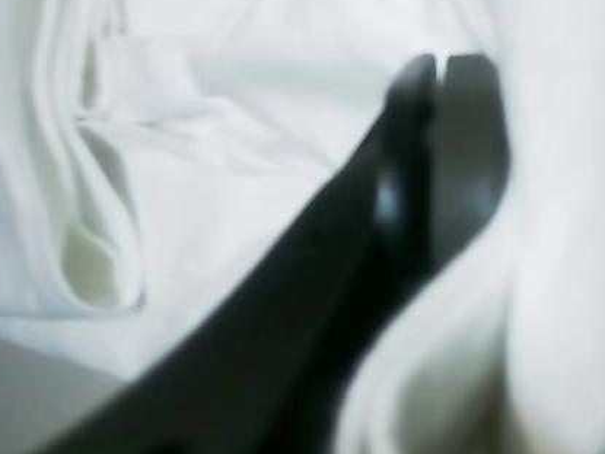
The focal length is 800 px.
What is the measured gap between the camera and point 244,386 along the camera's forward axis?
69mm

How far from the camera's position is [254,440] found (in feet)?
0.207

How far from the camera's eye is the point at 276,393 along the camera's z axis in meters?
0.068

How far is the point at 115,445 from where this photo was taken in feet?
0.215

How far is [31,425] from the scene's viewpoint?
0.345 meters
